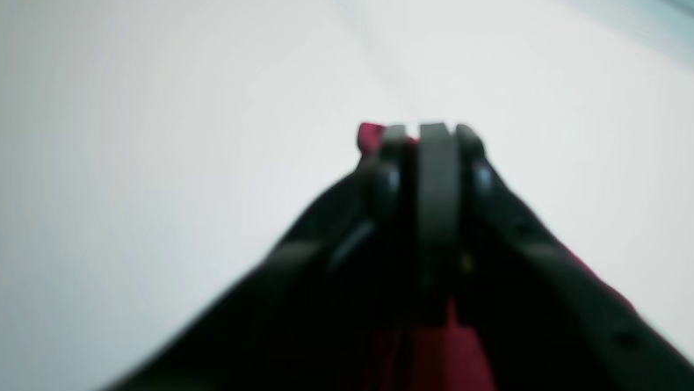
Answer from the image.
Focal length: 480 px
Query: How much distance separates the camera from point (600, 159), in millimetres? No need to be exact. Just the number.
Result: 257
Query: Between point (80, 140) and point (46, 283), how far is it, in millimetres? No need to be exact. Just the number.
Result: 62
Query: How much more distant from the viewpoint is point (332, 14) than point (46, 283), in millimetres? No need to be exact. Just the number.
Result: 85
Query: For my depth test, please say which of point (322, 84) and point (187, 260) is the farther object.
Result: point (322, 84)
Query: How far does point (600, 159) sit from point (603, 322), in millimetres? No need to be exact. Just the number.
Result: 228
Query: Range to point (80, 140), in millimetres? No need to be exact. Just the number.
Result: 220
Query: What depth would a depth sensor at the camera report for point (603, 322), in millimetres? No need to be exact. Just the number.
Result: 61
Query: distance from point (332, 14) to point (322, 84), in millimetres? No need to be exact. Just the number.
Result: 53
